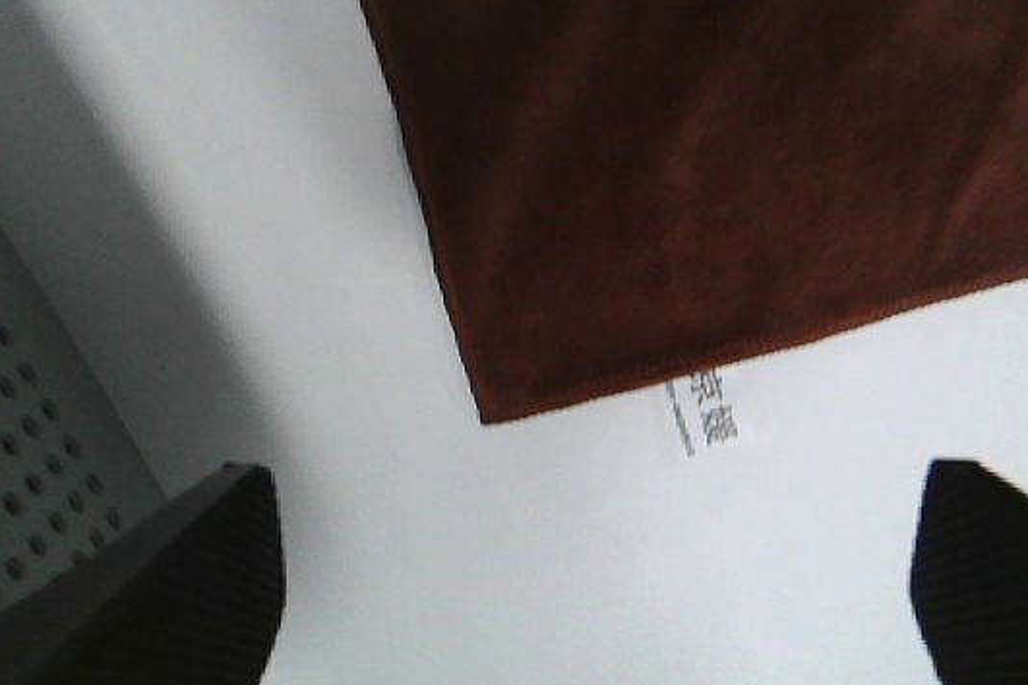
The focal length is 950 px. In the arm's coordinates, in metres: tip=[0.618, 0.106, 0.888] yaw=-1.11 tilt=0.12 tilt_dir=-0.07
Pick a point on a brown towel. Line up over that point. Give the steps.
Brown towel: at (732, 109)
Going straight down, the gripper lands at: (555, 252)
Offset right in the image ≈ 0.049 m
Offset up in the image ≈ 0.040 m
Image right, in the arm's axes = (cos(yaw), sin(yaw)) = (cos(-1.11), sin(-1.11)) = (0.445, -0.896)
Image up, in the arm's axes = (-sin(yaw), cos(yaw)) = (0.896, 0.445)
Move = offset right × image right + offset up × image up = 0.049 × (0.445, -0.896) + 0.040 × (0.896, 0.445) = (0.058, -0.026) m
Target = tip + move = (0.618, 0.106) + (0.058, -0.026) = (0.676, 0.080) m
Length of the move = √(0.058² + (-0.026)²) = 0.064 m
Lined up before moving (within 0.02 m)? 0.064 ≥ 0.02, so no
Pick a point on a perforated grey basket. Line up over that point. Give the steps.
Perforated grey basket: at (66, 476)
Going straight down, the gripper lands at: (555, 252)
Offset right in the image ≈ -0.119 m
Offset up in the image ≈ -0.047 m
Image right, in the arm's axes = (cos(yaw), sin(yaw)) = (cos(-1.11), sin(-1.11)) = (0.445, -0.896)
Image up, in the arm's axes = (-sin(yaw), cos(yaw)) = (0.896, 0.445)
Move = offset right × image right + offset up × image up = -0.119 × (0.445, -0.896) + (-0.047) × (0.896, 0.445) = (-0.095, 0.086) m
Target = tip + move = (0.618, 0.106) + (-0.095, 0.086) = (0.523, 0.192) m
Length of the move = √((-0.095)² + 0.086²) = 0.128 m
Lined up before moving (within 0.02 m)? 0.128 ≥ 0.02, so no
